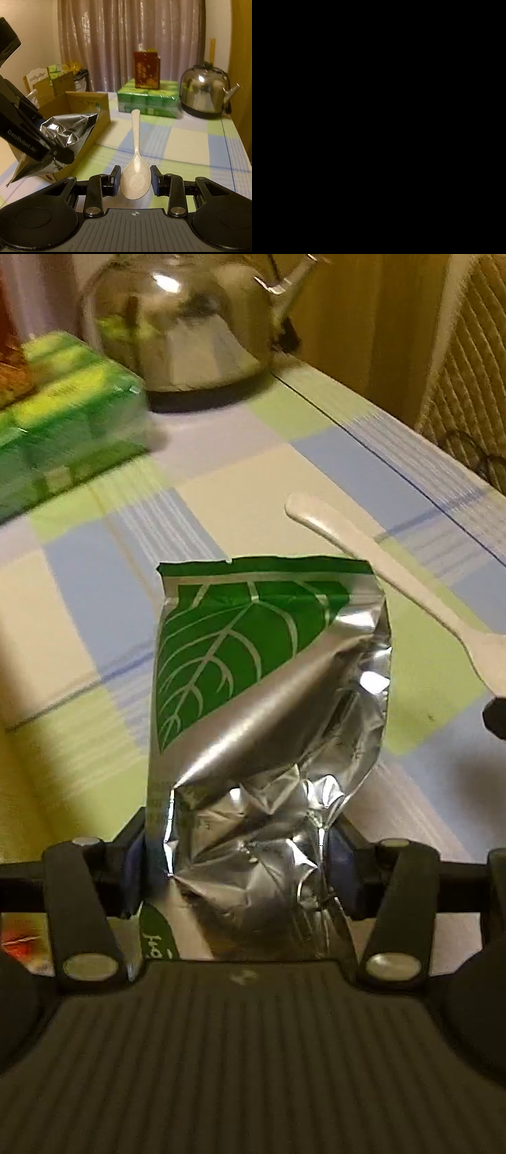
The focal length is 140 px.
excess range of the kettle @ 203,93 relative to the spoon @ 136,171 = 16.2 inches
viewer distance to the cardboard box @ 89,101 = 22.1 inches
pixel 105,79 observed depth = 65.4 inches
greater camera distance (pixel 174,202, pixel 98,130) = Pixel 98,130
pixel 175,50 to pixel 117,220 depth separation = 49.7 inches
pixel 234,182 camera distance = 11.9 inches
